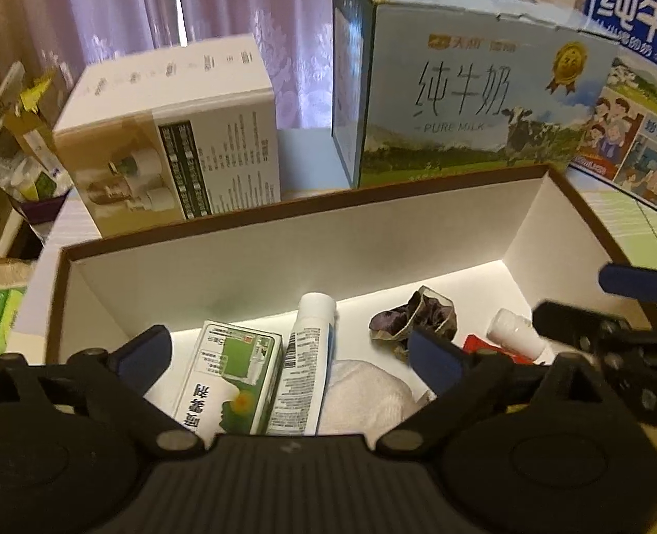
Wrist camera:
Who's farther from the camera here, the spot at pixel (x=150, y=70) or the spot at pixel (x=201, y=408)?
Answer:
The spot at pixel (x=150, y=70).
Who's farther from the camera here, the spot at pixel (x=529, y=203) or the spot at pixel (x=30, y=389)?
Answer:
The spot at pixel (x=529, y=203).
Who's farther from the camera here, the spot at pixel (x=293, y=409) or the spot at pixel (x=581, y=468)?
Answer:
The spot at pixel (x=293, y=409).
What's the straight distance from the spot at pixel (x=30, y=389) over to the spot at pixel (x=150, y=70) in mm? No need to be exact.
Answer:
312 millimetres.
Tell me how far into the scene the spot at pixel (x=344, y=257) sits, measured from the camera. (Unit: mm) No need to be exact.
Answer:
266 millimetres.
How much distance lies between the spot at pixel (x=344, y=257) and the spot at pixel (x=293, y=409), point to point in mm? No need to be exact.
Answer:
108 millimetres.
